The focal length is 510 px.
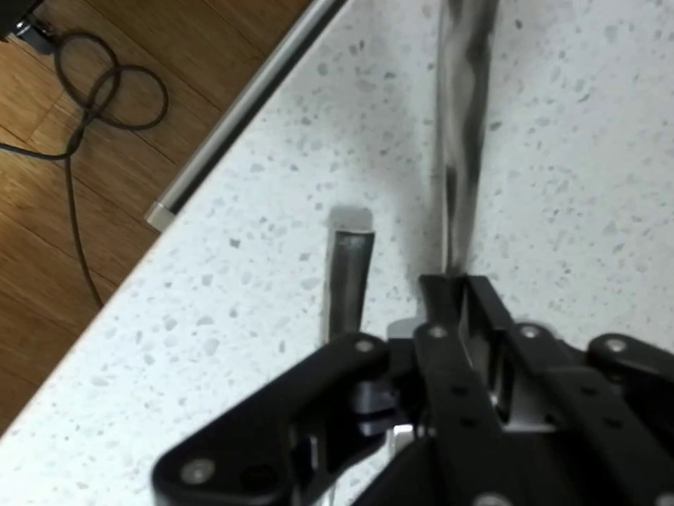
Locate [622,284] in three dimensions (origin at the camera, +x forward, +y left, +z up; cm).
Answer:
(18.7, -10.6, -1.2)

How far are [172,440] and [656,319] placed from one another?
0.599ft

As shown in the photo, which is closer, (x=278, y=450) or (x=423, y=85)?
(x=278, y=450)

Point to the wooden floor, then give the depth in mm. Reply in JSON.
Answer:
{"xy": [12, 232], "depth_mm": 1021}

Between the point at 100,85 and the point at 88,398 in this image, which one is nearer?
the point at 88,398

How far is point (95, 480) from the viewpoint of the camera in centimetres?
17.4

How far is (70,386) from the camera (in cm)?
16.5

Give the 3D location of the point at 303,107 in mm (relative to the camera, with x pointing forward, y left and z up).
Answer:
(154, 10, 43)

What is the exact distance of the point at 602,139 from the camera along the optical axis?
0.562 ft

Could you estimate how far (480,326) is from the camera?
5.56 inches

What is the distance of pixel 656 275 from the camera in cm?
18.8

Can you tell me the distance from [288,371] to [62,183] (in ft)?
3.454

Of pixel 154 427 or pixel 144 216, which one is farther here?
pixel 144 216

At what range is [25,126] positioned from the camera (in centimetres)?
98.4

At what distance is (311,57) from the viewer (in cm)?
15.1

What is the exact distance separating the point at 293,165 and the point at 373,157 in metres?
0.025

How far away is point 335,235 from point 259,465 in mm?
89

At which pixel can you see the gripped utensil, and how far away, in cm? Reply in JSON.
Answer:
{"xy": [465, 105], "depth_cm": 15.4}

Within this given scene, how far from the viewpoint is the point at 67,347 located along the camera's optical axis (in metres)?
1.084
